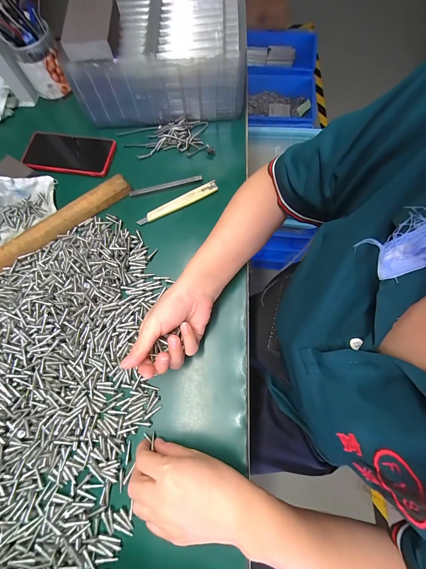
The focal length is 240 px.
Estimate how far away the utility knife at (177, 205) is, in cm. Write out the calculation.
Edges: (138, 224), (216, 184)
Physical span across the line of sight: about 14.5 cm
Span in pixels = sqrt((216 - 138)^2 + (224 - 184)^2) = 88 px
Distance = focal length * physical span / span in pixels = 240 * 14.5 / 88 = 39.5 cm
